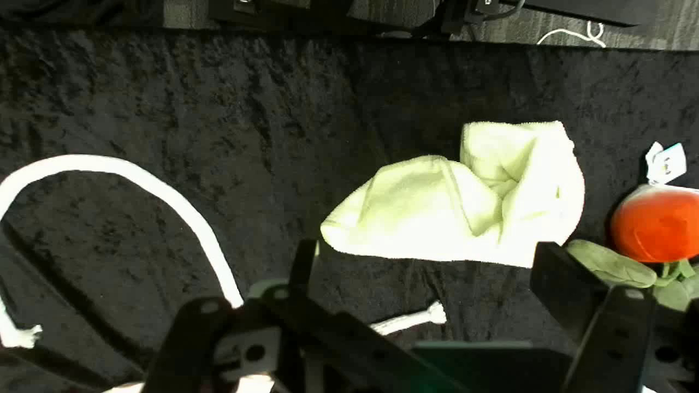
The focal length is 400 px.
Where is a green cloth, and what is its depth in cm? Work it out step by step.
Position in the image: (450, 215)
Endpoints: (349, 194), (584, 194)
Size in the image = 584 - 349 = 235 px
Real size ≈ 20.7 cm
Distance from the camera = focal length · real size / size in the image = 400 · 20.7 / 235 = 35.2 cm
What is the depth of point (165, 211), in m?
0.38
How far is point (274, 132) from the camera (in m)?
0.37
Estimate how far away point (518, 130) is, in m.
0.35
